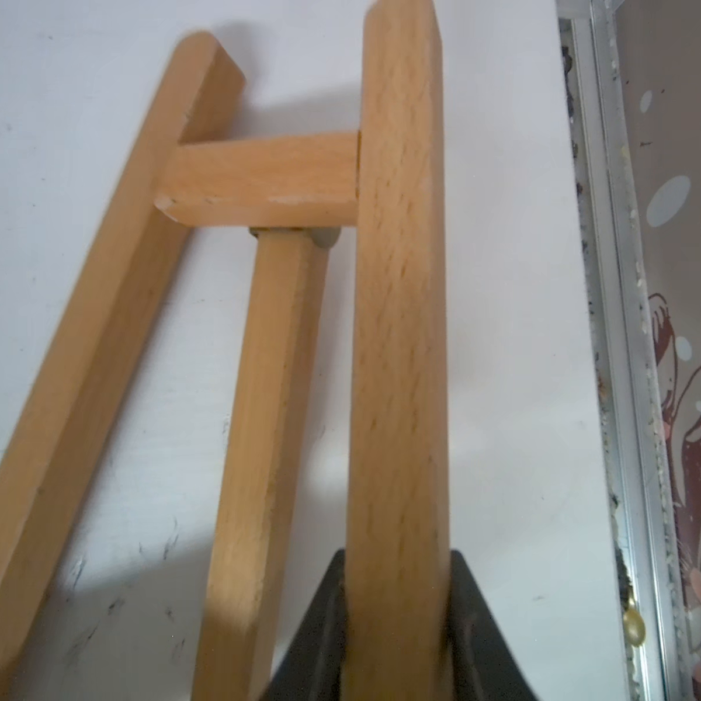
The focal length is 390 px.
Which way and how far, horizontally and vertically, to line the fingers up with the bare easel at pixel (x=293, y=186), in mm? Leave out the unit. Positive means right and up. -> [-27, +77]
Would the bare easel at pixel (x=293, y=186) remain out ahead of the end effector after it moves 72 mm forward? (yes/no) -> No
